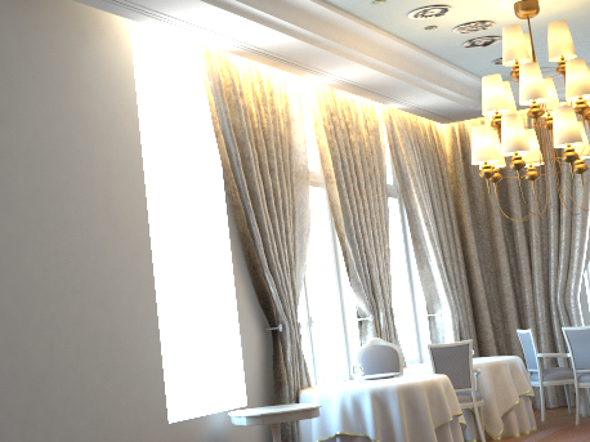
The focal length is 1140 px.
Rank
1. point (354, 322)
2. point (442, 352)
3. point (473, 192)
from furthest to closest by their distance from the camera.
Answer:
point (473, 192) > point (354, 322) > point (442, 352)

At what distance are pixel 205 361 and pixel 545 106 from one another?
4023 mm

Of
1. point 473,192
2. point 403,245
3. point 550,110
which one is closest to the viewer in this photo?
point 550,110

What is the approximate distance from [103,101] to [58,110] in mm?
635

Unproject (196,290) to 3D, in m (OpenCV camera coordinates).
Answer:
(-0.94, 0.66, 10.85)

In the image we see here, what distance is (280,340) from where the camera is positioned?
11.1 m

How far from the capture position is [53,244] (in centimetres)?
827

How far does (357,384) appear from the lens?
10885 mm

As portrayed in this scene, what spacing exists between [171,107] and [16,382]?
4.06 m

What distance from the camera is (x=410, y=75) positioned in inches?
516

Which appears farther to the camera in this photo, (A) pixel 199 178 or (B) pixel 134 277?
(A) pixel 199 178

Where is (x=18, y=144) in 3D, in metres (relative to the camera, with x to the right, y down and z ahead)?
(-1.98, -0.54, 8.06)

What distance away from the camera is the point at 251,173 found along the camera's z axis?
35.9 feet

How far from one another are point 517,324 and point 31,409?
944 cm

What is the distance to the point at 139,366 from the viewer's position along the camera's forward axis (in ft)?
29.8

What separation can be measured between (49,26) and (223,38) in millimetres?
2033

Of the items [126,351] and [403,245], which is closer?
[126,351]

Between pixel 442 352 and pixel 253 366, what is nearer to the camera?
pixel 253 366

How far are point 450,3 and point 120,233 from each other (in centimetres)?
407

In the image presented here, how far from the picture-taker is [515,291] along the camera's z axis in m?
16.2

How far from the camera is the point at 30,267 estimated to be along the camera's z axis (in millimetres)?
7996

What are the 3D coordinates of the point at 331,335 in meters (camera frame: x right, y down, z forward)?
(0.42, 1.32, 13.33)

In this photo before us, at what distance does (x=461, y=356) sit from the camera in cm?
1221
